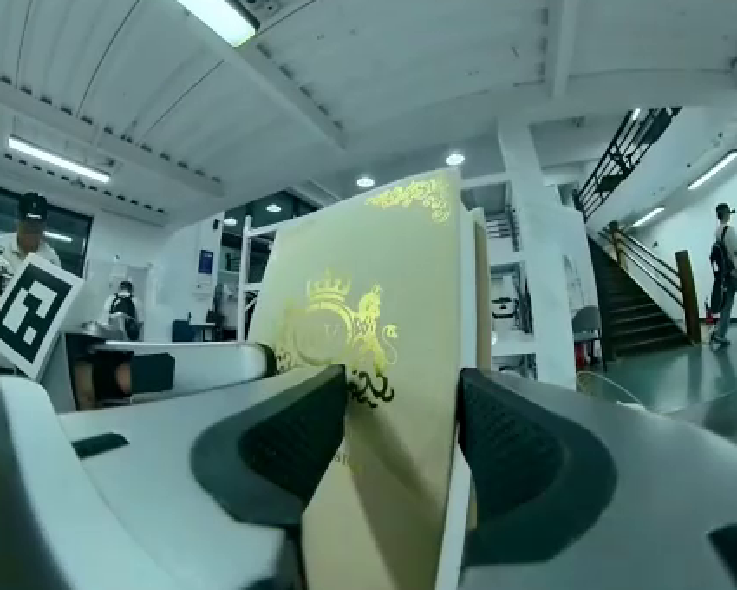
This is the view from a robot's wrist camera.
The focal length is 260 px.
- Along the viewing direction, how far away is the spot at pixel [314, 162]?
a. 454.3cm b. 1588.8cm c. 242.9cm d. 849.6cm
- c
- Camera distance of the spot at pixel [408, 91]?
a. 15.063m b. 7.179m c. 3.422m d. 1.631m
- d
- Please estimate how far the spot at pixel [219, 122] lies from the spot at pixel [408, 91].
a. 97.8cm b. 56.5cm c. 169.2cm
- c
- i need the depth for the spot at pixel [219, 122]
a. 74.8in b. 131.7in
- a
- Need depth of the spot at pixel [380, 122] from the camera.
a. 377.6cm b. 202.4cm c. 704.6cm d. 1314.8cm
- b
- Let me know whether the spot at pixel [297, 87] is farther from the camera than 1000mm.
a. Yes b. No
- a
